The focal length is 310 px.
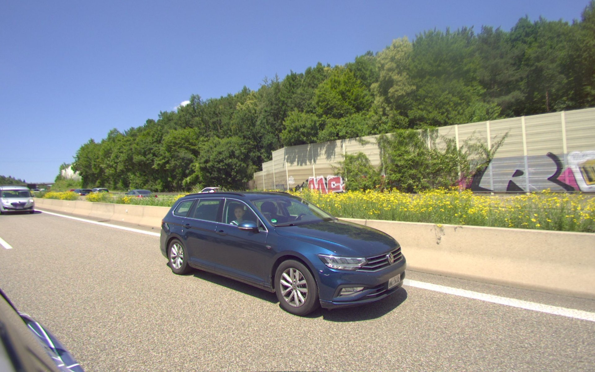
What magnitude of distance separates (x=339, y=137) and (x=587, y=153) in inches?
688

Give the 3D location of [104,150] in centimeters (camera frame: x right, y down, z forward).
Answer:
(-4818, -863, 7899)

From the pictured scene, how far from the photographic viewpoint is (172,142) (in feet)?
183

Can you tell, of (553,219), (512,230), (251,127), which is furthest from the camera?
(251,127)

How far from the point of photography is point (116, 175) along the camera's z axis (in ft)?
256

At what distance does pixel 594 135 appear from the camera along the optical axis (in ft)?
59.9

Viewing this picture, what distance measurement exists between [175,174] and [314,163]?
113 ft

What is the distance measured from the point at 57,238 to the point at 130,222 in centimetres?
350

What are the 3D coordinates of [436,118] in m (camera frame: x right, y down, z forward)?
(11.42, -5.09, 24.55)

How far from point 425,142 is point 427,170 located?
2.20 m

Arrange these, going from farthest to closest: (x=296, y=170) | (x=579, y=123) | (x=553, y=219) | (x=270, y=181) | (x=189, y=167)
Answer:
(x=189, y=167), (x=270, y=181), (x=296, y=170), (x=579, y=123), (x=553, y=219)

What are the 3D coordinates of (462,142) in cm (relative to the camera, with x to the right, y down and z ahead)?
(1250, -304, 2281)

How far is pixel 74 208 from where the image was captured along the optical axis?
20188mm

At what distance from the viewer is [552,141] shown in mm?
19564

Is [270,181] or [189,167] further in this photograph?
[189,167]

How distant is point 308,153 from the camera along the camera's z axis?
33.0m

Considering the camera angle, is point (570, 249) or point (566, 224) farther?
point (566, 224)

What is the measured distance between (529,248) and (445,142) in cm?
2118

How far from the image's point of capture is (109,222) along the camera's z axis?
15279mm

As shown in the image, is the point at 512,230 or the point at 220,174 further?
the point at 220,174

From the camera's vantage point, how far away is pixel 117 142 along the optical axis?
251 ft

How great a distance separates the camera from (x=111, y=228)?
508 inches

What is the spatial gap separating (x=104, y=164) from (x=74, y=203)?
62.7 m
